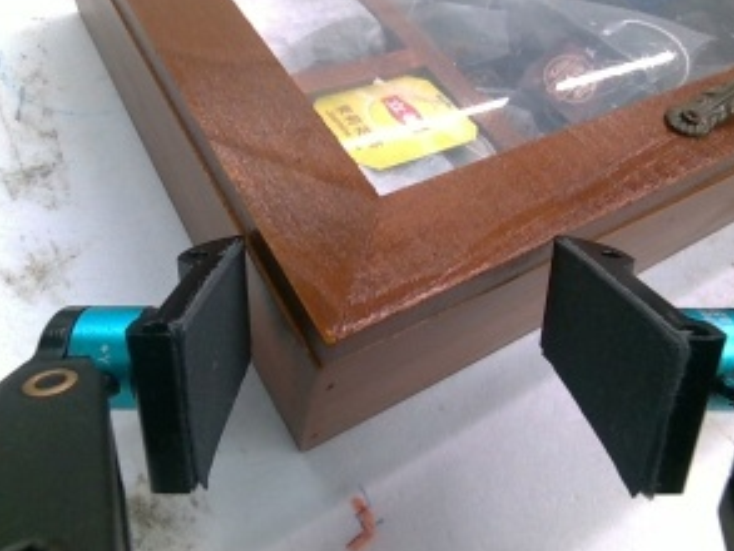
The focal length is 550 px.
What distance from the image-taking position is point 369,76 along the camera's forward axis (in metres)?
0.134

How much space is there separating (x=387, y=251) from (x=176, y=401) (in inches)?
1.79

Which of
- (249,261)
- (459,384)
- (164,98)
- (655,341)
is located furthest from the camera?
(459,384)

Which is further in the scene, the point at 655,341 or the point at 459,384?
the point at 459,384

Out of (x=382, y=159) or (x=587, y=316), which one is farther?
(x=382, y=159)

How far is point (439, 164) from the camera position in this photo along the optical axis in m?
0.119

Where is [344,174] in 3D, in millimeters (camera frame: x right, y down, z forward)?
(-5, -20, 109)

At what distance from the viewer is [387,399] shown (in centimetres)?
13.2

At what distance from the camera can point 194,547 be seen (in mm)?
116

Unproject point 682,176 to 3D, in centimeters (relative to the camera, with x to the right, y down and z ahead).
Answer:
(7.0, -2.2, 12.2)

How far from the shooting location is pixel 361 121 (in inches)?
4.86

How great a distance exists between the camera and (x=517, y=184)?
0.113 metres

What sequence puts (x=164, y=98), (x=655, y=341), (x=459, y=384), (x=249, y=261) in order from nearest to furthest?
(x=655, y=341), (x=249, y=261), (x=164, y=98), (x=459, y=384)

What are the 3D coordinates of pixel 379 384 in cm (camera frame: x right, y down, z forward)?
(0.3, 2.4, 11.9)

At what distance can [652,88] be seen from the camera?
0.487ft

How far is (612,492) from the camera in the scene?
0.139 metres

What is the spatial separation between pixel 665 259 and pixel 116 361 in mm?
172

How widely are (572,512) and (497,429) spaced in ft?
0.084

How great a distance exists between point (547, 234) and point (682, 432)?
0.036m

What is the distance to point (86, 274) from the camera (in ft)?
0.486

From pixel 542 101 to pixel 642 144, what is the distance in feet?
0.089

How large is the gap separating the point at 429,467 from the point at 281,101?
93 millimetres

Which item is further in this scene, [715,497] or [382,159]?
[715,497]
